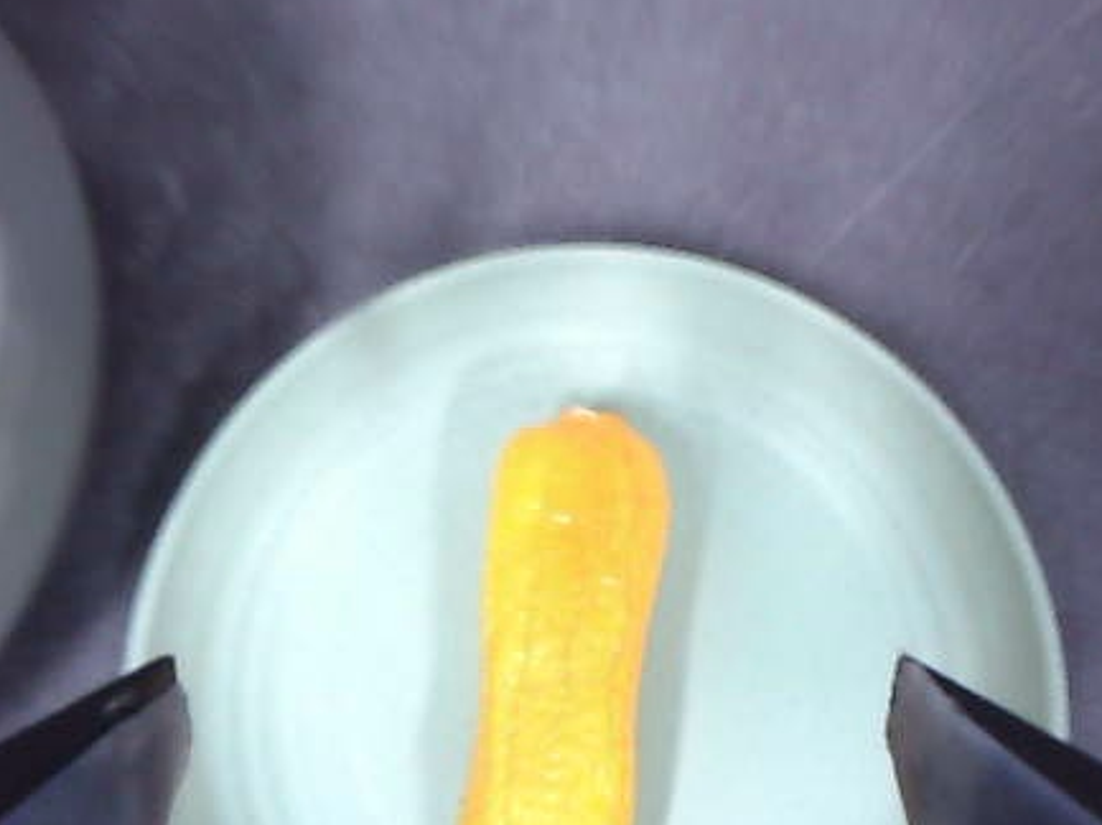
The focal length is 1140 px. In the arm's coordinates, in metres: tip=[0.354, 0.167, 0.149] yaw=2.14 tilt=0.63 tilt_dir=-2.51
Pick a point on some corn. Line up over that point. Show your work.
Corn: at (563, 698)
Where the gripper would land: (558, 719)
Offset right in the picture: about 0.000 m
Offset up in the picture: about 0.004 m
Picture right, in the arm's axes = (cos(yaw), sin(yaw)) = (cos(2.14), sin(2.14)) = (-0.539, 0.842)
Picture up, in the arm's axes = (-sin(yaw), cos(yaw)) = (-0.842, -0.539)
Move = offset right * picture right + offset up * picture up = 0.000 * (-0.539, 0.842) + 0.004 * (-0.842, -0.539) = (-0.003, -0.002) m
Target = tip + move = (0.354, 0.167) + (-0.003, -0.002) = (0.351, 0.165) m
Length of the move = sqrt((-0.003)^2 + (-0.002)^2) = 0.004 m
Lined up to begin with (within 0.02 m)? 0.004 < 0.02, so yes
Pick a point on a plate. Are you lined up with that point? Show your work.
Plate: at (848, 523)
Where the gripper would land: (558, 719)
Offset right in the picture: about 0.066 m
Offset up in the picture: about 0.046 m
Picture right, in the arm's axes = (cos(yaw), sin(yaw)) = (cos(2.14), sin(2.14)) = (-0.539, 0.842)
Picture up, in the arm's axes = (-sin(yaw), cos(yaw)) = (-0.842, -0.539)
Move = offset right * picture right + offset up * picture up = 0.066 * (-0.539, 0.842) + 0.046 * (-0.842, -0.539) = (-0.074, 0.031) m
Target = tip + move = (0.354, 0.167) + (-0.074, 0.031) = (0.280, 0.198) m
Length of the move = sqrt((-0.074)^2 + 0.031^2) = 0.080 m
Lined up (within 0.02 m)? 0.080 >= 0.02, so no
